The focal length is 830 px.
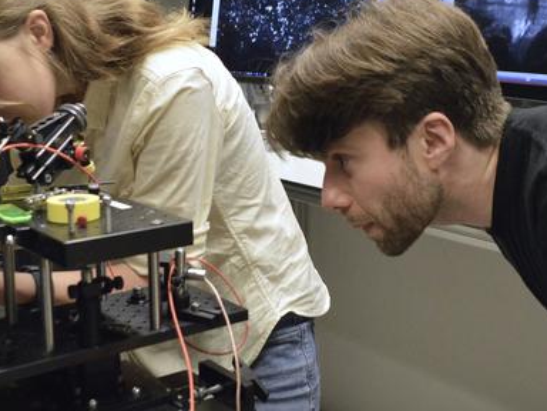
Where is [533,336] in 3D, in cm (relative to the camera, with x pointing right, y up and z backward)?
(70, -35, -223)

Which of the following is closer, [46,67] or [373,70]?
[373,70]

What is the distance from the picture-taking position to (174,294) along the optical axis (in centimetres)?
92

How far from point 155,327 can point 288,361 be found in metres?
0.47

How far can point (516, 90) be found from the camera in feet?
5.69

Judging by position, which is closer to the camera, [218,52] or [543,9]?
[543,9]

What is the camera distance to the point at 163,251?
90 cm

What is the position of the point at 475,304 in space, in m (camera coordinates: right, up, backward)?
(0.57, -0.28, -2.36)

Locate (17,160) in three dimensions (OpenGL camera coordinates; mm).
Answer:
(-291, 52, -951)

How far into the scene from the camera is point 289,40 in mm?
2270

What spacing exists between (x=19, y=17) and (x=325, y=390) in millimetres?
1976

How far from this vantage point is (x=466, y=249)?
7.70 feet

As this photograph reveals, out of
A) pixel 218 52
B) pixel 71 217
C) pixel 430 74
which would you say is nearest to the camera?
pixel 71 217

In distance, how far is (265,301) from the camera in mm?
1298

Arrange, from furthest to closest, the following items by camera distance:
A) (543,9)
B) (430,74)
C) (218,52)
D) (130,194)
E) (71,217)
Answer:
1. (218,52)
2. (543,9)
3. (130,194)
4. (430,74)
5. (71,217)

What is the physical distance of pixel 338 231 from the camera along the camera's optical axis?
2739 millimetres

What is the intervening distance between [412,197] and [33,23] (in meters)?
0.65

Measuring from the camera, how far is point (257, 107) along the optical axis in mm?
2521

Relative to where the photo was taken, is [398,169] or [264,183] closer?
[398,169]

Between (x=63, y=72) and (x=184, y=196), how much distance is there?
32cm

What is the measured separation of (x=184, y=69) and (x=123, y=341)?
1.55 feet

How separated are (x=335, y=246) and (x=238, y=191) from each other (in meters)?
1.53

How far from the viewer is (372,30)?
39.6 inches
